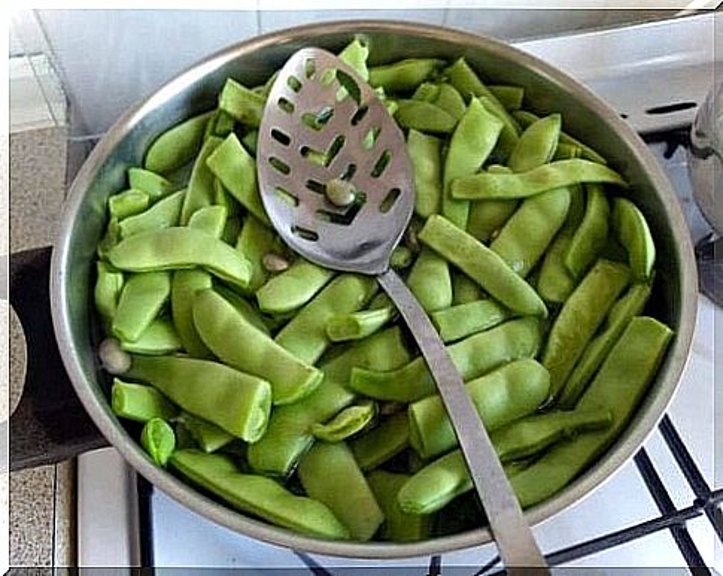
[request] Judging from the image, how far is the slotted spoon at column 368, row 232 from the stainless steel pan at column 383, row 48? Answer in a sentence.
[reply] Between the slotted spoon at column 368, row 232 and the stainless steel pan at column 383, row 48, the distance is 10.5cm.
[request] how far apart the pile of green beans at column 345, row 351 and the green bean at column 462, row 358
Answer in a sentence.
[reply] The distance from the pile of green beans at column 345, row 351 to the green bean at column 462, row 358 is 5.2cm.
[request] check: width of the pile of green beans at column 345, row 351 < 13cm? (yes/no)
[reply] No
[request] what depth is the green bean at column 462, row 358 at
Answer in a sentence.
[reply] The distance between the lens and the green bean at column 462, row 358 is 77.6cm.
[request] width of the green bean at column 462, row 358? Answer in a sentence.
[reply] Measured across, the green bean at column 462, row 358 comes to 1.7cm.
[request] Width across the stainless steel pan at column 383, row 48, please. Answer in a sentence.
[reply] The width of the stainless steel pan at column 383, row 48 is 28.2cm.
